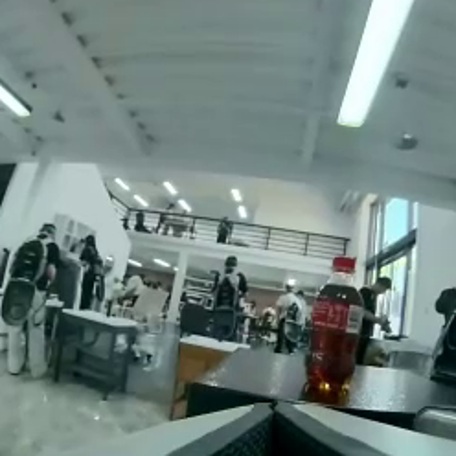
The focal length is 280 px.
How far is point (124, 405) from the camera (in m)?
2.407
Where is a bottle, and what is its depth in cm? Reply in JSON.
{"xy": [333, 335], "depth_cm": 30.4}
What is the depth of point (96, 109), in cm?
244.1
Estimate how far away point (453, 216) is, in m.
2.841
